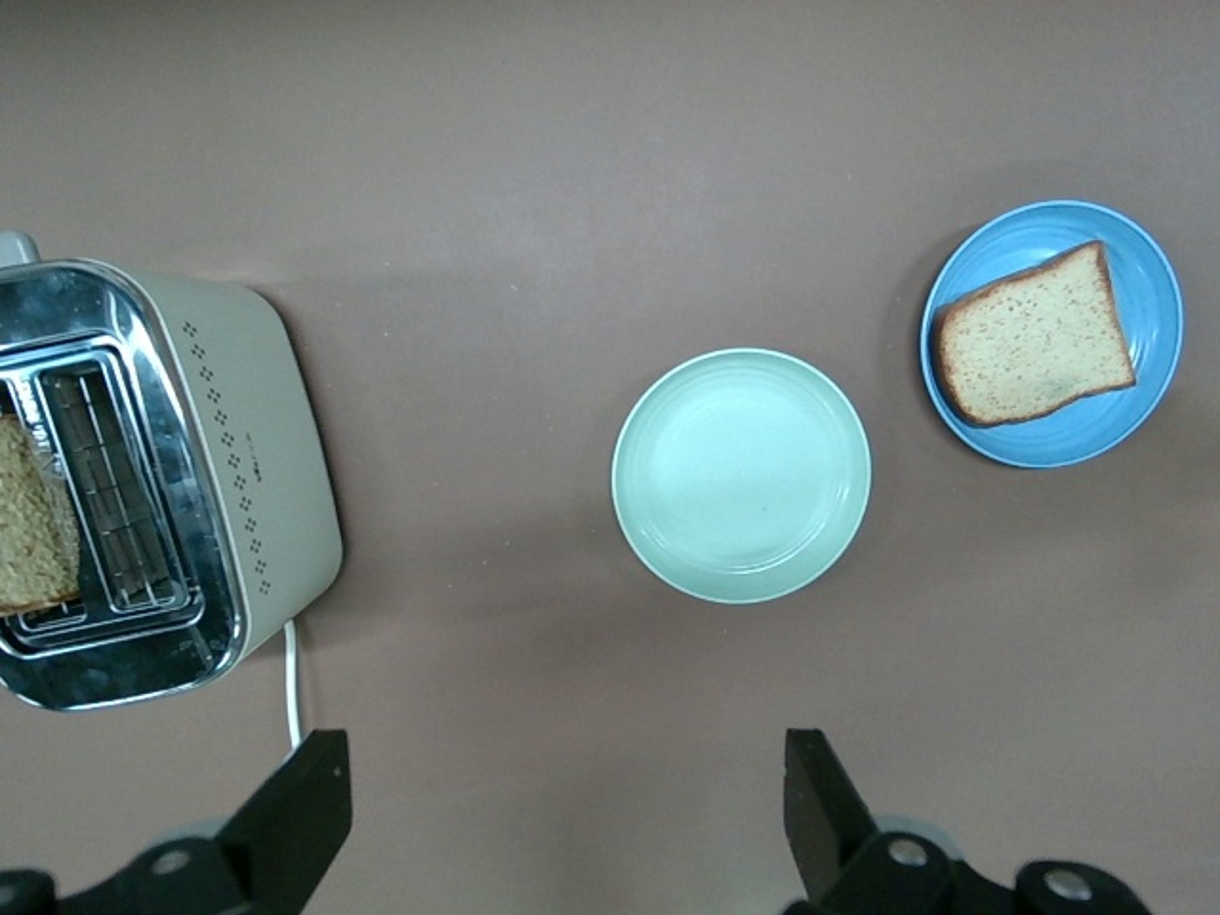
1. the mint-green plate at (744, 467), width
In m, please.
0.200 m
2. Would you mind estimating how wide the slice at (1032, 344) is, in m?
0.142 m
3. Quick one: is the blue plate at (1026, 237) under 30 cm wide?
yes
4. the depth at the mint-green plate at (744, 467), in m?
0.586 m
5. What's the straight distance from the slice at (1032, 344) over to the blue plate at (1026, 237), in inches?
3.2 in
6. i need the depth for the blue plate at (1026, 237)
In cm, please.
56.1 cm
